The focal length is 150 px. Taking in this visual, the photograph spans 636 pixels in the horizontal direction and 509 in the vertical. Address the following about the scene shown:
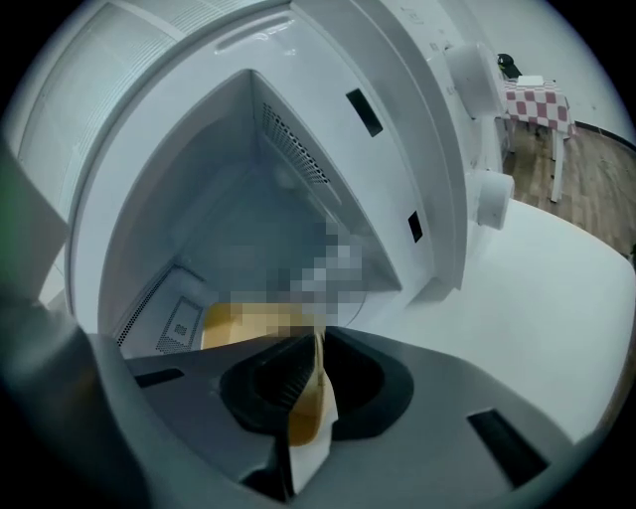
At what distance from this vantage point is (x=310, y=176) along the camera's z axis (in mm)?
98

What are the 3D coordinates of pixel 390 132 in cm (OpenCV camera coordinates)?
(3.8, -6.3, 6.1)

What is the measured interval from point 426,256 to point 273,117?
152 mm

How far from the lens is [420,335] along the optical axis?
0.410 feet

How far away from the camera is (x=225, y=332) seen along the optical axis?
144mm

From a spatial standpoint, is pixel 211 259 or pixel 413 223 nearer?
pixel 413 223

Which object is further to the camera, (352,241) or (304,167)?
(352,241)

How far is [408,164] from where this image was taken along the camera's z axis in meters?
0.07

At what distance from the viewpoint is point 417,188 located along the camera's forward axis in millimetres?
80

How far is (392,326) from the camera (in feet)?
0.46

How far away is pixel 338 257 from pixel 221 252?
26.5 centimetres

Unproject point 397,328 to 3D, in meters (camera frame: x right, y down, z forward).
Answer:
(0.086, 0.080, 0.137)

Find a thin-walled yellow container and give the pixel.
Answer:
[243, 323]

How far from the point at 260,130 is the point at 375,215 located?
0.11 m

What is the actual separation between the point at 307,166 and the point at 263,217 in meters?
0.23

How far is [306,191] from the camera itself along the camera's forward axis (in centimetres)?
14.3

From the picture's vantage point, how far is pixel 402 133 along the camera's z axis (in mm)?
59

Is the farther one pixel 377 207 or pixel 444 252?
pixel 444 252
